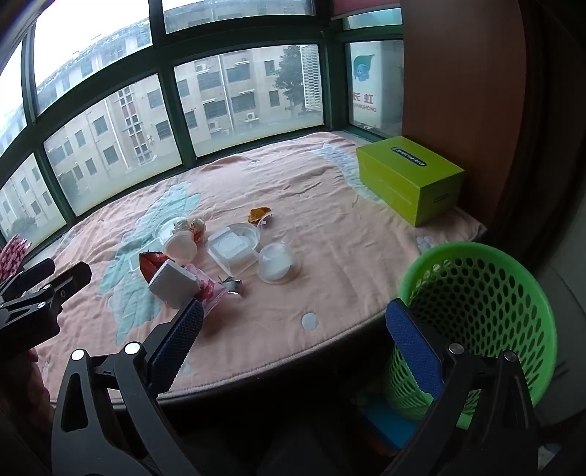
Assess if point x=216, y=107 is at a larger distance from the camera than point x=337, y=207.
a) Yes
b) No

a

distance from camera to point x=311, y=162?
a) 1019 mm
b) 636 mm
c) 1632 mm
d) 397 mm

b

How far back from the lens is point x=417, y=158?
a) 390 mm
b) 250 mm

a

